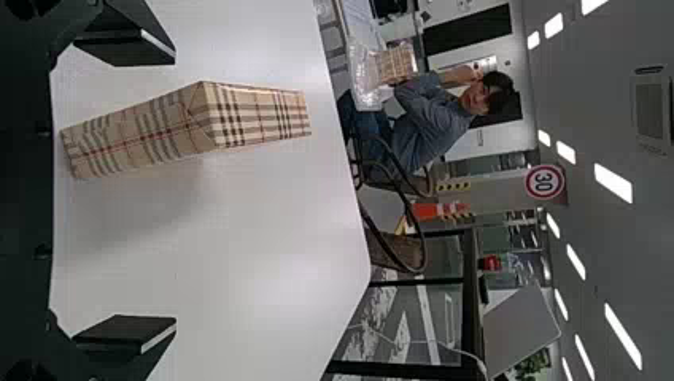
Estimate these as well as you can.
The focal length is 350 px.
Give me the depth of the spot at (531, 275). 955.8 centimeters.
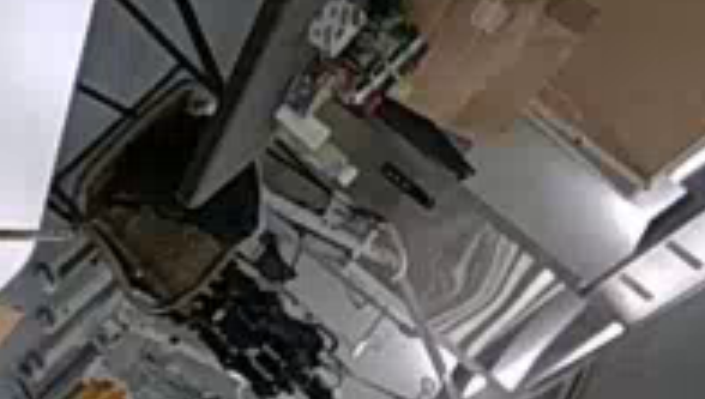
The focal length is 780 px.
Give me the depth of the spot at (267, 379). 323.9 centimeters.
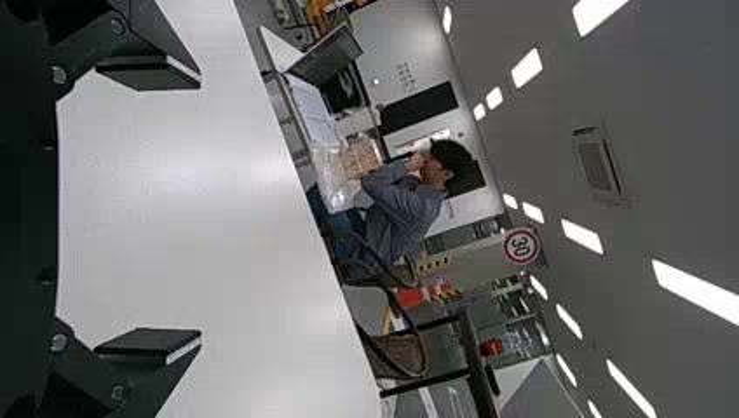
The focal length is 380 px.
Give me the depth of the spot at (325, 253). 62.2 centimeters.
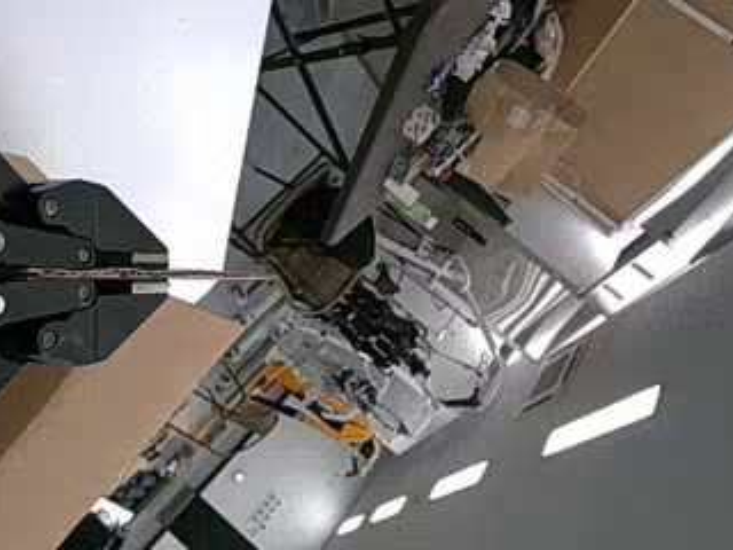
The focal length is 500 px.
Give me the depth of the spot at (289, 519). 937.1 centimeters.
